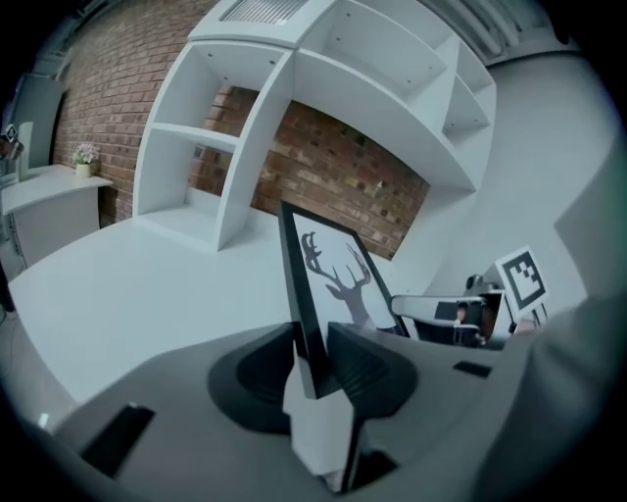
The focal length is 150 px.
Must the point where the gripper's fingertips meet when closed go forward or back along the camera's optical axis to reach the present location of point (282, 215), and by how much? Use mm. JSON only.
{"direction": "forward", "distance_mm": 39}

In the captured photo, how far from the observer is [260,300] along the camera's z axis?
0.842ft

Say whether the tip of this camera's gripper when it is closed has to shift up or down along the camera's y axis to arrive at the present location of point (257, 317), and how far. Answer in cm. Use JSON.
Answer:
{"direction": "down", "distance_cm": 5.5}

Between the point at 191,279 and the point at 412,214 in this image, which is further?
the point at 412,214

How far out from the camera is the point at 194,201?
1.510 feet

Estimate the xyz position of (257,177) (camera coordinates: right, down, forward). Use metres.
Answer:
(-0.179, -0.241, 0.443)

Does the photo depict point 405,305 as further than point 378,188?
No

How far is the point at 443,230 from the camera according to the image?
465mm

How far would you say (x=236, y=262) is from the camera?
324mm

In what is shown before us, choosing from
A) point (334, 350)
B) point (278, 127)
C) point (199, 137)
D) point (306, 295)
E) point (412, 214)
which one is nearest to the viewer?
point (334, 350)

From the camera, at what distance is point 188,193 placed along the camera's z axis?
445 millimetres

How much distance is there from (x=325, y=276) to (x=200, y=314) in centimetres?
19.2

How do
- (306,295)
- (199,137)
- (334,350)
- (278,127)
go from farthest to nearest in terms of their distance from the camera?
(278,127), (199,137), (306,295), (334,350)

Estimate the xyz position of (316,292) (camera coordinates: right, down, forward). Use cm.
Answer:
(0.4, 3.5, 12.2)

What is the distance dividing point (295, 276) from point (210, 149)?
68.2 centimetres

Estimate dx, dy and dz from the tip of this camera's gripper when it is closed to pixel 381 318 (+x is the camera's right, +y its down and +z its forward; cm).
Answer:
(6.6, 1.8, 3.0)

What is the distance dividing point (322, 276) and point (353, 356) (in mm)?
72

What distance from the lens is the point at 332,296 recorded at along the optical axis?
0.418 ft

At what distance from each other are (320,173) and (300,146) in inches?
5.31

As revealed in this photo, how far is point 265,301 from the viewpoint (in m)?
0.259

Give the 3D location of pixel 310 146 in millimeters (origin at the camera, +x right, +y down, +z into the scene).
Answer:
(-6, -416, 518)

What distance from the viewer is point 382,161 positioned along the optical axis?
570 mm

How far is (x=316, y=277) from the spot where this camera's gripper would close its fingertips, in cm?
3.5

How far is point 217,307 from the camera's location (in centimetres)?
20.1

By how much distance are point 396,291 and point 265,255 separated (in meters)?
0.541

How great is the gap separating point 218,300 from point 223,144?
33.9 centimetres

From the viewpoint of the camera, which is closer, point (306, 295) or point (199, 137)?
point (306, 295)
